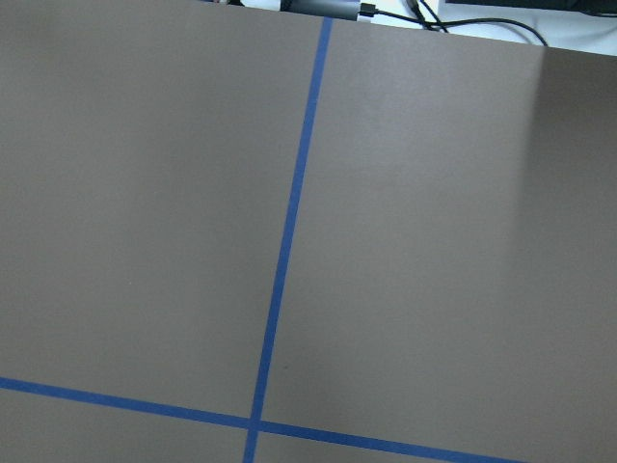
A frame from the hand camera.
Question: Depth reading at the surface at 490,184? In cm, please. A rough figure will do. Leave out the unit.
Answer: 42

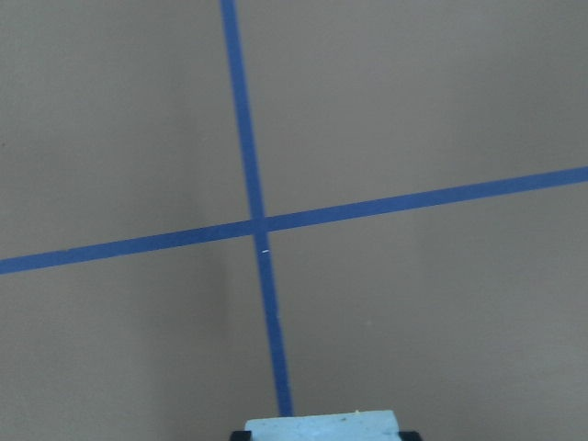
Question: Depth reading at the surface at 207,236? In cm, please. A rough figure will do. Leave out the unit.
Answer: 30

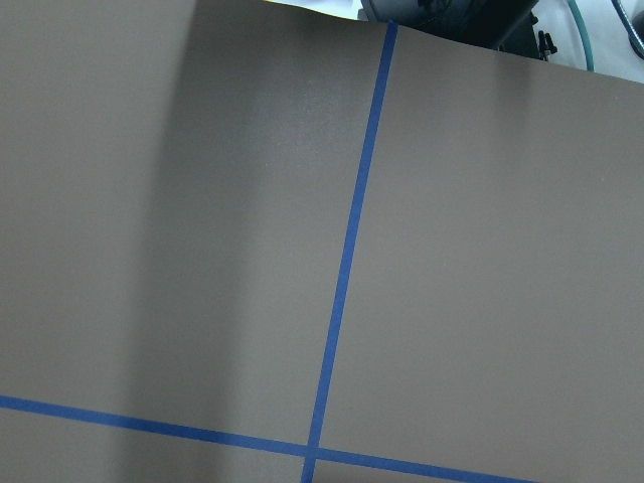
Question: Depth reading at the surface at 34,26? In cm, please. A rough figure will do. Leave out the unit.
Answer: 42

